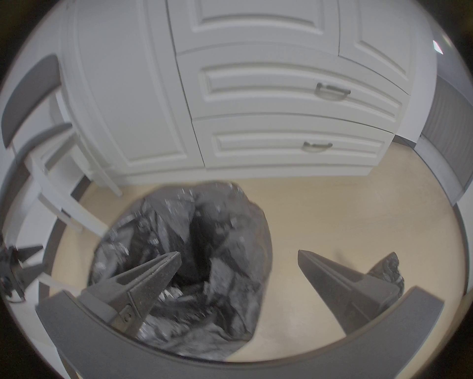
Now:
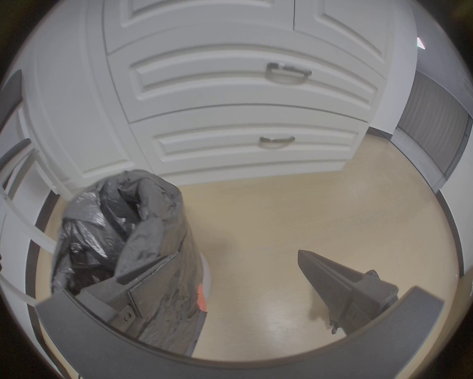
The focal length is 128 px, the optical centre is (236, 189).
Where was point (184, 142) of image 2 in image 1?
[240, 141]
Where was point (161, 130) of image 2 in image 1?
[222, 129]
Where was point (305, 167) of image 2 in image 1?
[337, 171]
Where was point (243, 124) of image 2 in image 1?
[292, 130]
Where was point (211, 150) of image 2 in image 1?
[262, 150]
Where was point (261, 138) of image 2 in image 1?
[304, 143]
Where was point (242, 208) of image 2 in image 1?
[283, 203]
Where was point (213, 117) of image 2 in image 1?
[269, 122]
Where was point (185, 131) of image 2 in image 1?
[243, 132]
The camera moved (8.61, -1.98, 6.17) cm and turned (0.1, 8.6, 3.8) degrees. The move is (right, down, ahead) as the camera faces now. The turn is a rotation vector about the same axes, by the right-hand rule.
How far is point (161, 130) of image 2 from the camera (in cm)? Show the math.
In image 1: (222, 129)
Lens distortion: too large to triangulate
Estimated depth ≈ 28.1 cm
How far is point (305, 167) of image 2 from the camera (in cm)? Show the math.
In image 1: (337, 171)
Lens distortion: too large to triangulate
Estimated depth ≈ 46.6 cm
